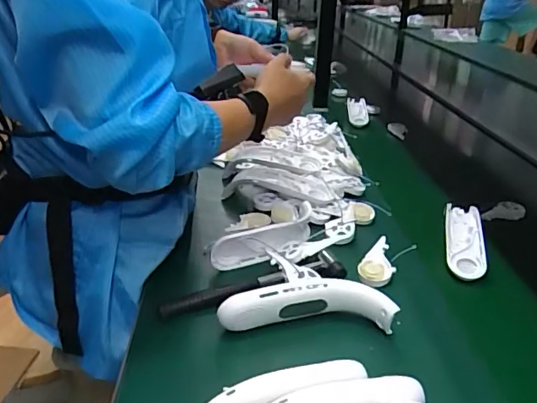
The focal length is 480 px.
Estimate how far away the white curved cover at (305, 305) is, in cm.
55.7
